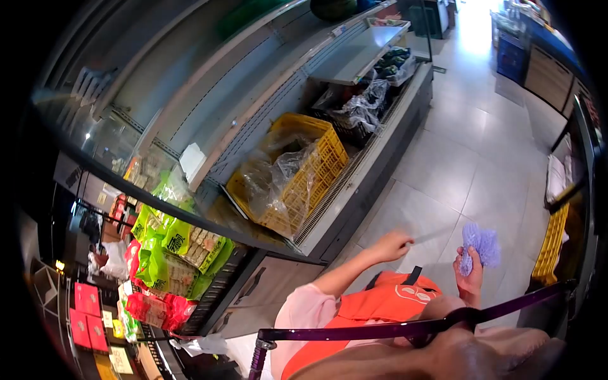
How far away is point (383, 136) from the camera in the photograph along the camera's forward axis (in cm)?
112.2

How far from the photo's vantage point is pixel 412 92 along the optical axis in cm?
116.9

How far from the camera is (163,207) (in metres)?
0.37

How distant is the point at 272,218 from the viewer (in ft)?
2.95

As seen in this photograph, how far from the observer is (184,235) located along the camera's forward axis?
0.56m

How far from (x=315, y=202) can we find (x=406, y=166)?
0.96 metres

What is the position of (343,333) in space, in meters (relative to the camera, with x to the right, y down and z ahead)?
(0.040, 0.176, 0.192)

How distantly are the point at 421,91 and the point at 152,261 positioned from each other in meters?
2.06

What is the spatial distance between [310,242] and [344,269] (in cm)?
61.4

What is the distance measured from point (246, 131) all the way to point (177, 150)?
1.376 feet

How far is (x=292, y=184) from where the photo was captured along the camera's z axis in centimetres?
87.5

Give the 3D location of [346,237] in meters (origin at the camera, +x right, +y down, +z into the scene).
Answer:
(0.251, 0.338, 1.375)

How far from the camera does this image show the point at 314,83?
3.868ft

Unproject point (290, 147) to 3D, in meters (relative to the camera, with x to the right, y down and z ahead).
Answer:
(-0.127, -0.256, 1.122)

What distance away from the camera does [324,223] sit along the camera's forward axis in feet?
3.41

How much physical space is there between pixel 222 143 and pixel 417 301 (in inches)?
28.80

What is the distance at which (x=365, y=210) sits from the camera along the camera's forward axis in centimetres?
140.8
